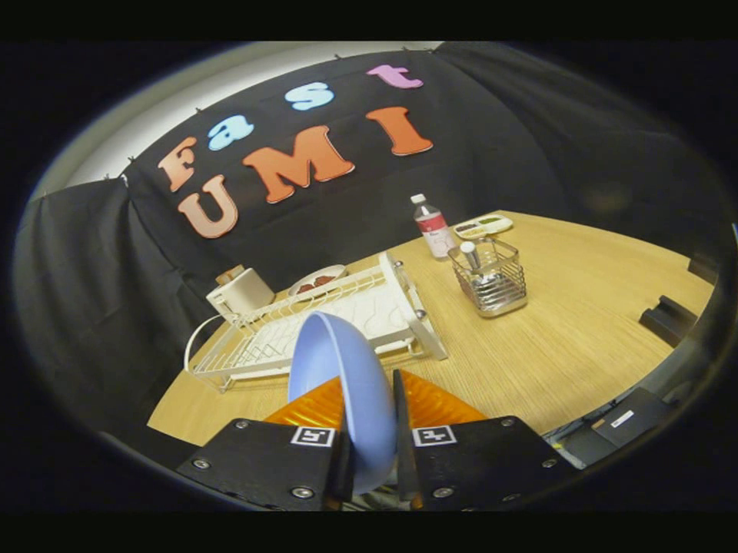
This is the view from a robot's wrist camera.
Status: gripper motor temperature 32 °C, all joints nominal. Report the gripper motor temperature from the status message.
32 °C
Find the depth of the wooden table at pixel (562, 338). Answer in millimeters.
204 millimetres
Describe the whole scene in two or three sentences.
A gripper with orange fingers is at a light wooden table, with a blue bowl between its fingers and a white dish rack just beyond. A bottle with a pink and white label, a metal wire basket and a plate are also on the table. Behind it hangs a black curtain with colourful letters reading "Fast UMI".
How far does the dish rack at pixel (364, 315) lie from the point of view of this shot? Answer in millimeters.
434 millimetres
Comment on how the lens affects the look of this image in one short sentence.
The wide fisheye lens bends straight lines and leaves dark, rounded edges around the view.
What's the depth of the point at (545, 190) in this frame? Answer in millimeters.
767 millimetres
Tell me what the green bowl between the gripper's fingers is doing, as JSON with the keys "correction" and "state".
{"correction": "the bowl is blue, not green", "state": "tilted on its side between the gripper's fingers"}
